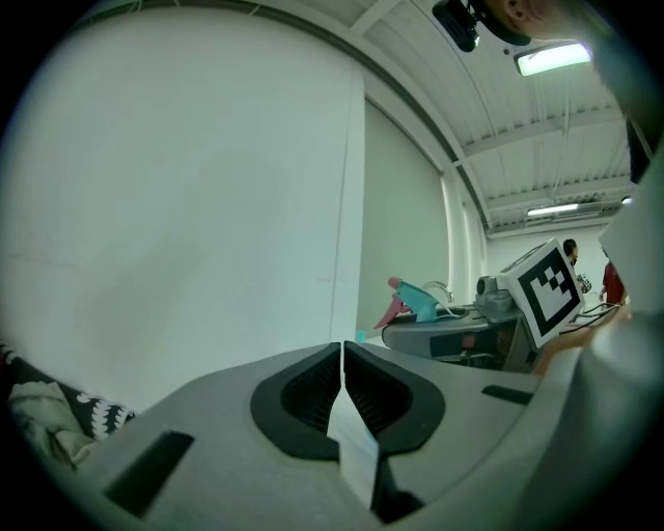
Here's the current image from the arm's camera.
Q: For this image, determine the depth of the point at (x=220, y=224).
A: About 29.5cm.
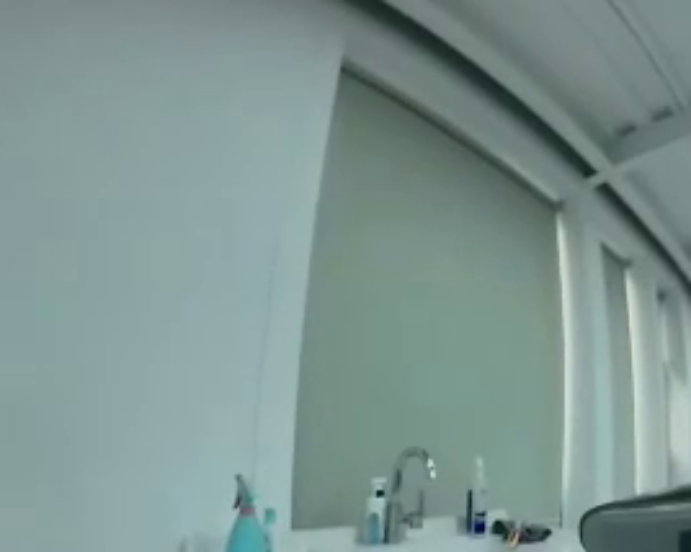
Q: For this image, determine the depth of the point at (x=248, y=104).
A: About 118.8cm.
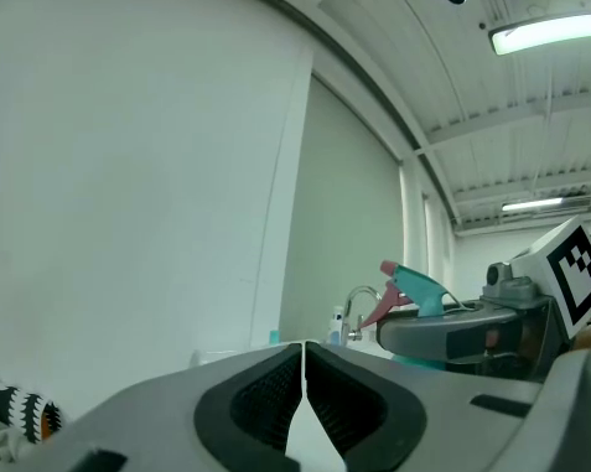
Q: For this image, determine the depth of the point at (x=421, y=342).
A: About 10.7cm.
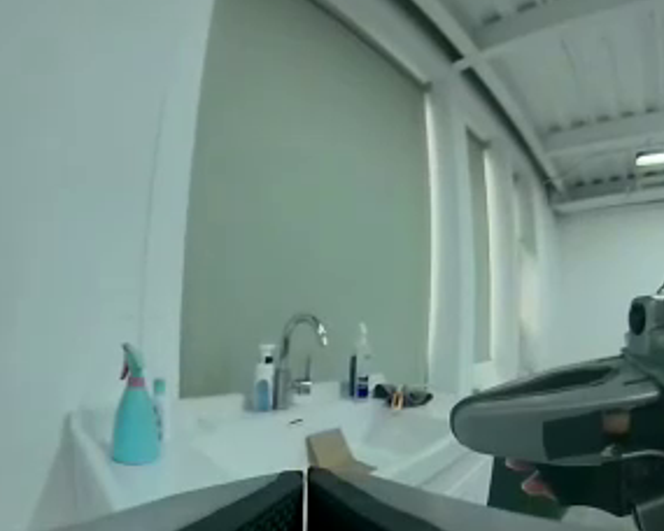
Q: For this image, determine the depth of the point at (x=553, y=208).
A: About 449.3cm.
